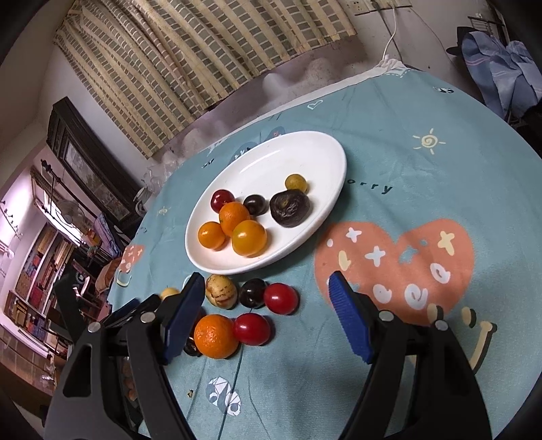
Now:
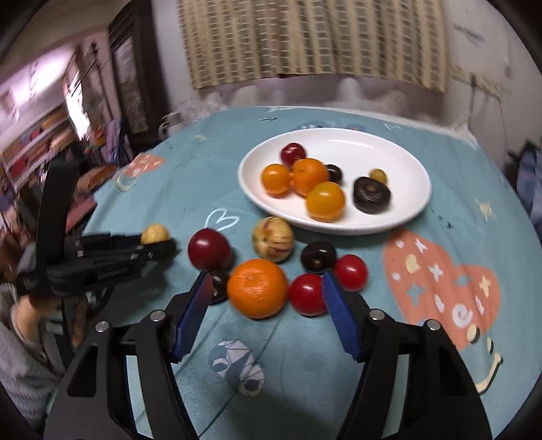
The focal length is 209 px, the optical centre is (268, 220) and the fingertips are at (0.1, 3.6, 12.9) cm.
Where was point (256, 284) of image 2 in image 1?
[206, 337]
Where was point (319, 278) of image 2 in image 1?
[252, 314]
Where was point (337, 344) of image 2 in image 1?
[284, 364]
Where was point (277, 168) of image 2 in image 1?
[206, 227]
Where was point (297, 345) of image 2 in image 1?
[257, 370]
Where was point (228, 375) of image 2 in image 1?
[218, 403]
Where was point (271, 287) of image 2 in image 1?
[216, 336]
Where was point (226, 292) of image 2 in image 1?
[197, 346]
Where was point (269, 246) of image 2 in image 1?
[215, 300]
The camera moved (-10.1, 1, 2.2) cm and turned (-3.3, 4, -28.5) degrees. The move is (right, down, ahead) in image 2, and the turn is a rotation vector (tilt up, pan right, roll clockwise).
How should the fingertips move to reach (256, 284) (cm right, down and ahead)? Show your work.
Match in image 1: (206, 337)
Lens distortion: too large to triangulate
Depth by eye ≈ 13.8 cm
Right of the camera ≈ -0.8 cm
Down from the camera ≈ 4.4 cm
Offset = (right, down, depth) - fingertips = (-0.8, 4.4, 13.8) - (0.1, 3.6, 12.9) = (-0.9, 0.8, 0.9) cm
Would closing now pinch that exact spot? maybe
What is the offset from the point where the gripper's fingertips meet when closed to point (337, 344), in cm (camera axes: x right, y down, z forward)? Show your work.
Match in image 1: (284, 364)
Lens distortion: too large to triangulate
Depth by eye ≈ 12.4 cm
Right of the camera ≈ 4.9 cm
Down from the camera ≈ 8.9 cm
Offset = (right, down, depth) - fingertips = (4.9, 8.9, 12.4) - (0.1, 3.6, 12.9) = (4.8, 5.3, -0.5) cm
Would closing now pinch that exact spot? no
